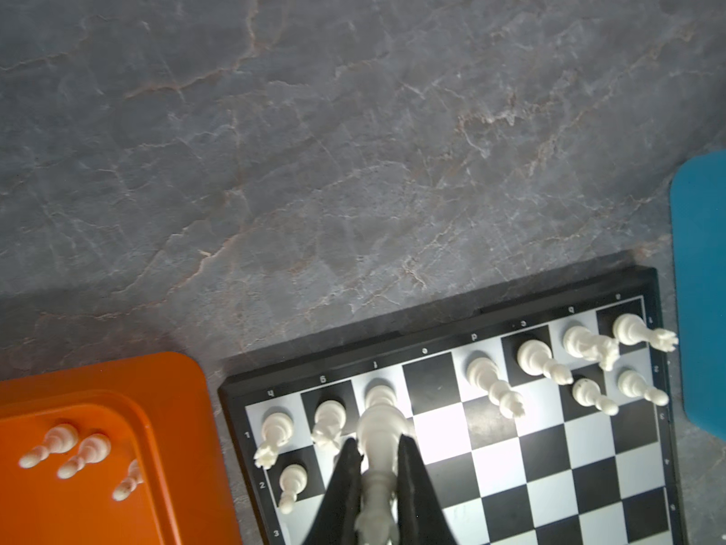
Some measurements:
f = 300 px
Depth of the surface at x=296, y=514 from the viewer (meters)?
0.189 meters.
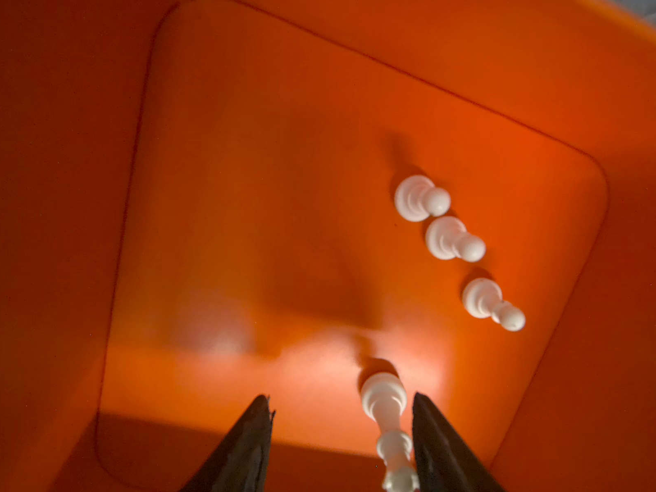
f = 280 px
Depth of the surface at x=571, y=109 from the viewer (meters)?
0.077 meters.
